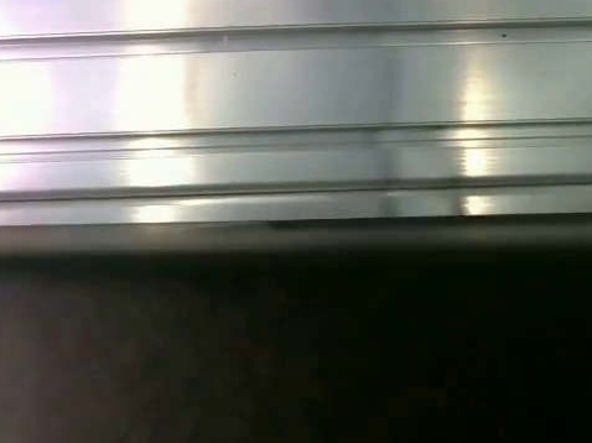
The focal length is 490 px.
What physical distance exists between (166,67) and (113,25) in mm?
26

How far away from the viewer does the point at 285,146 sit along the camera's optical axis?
7.83 inches

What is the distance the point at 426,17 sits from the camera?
191 millimetres

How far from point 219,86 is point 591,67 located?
15.0cm

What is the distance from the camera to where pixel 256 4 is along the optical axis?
0.189 m

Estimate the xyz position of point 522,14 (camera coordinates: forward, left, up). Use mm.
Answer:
(191, -89, 82)

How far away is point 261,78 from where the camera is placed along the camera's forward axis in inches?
7.65

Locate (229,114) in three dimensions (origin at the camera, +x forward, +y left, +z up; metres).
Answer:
(0.196, 0.027, 0.043)

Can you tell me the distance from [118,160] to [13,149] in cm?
4.4

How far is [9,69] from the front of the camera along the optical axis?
0.629 ft

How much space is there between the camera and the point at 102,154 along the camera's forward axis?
0.197 metres

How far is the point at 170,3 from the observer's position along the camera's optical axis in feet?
0.620

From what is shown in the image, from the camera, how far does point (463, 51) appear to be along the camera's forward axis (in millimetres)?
194

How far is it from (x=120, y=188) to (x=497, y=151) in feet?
0.506

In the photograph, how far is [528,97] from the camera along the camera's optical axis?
19.7cm

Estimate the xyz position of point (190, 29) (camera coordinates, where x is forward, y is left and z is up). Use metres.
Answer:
(0.190, 0.042, 0.076)
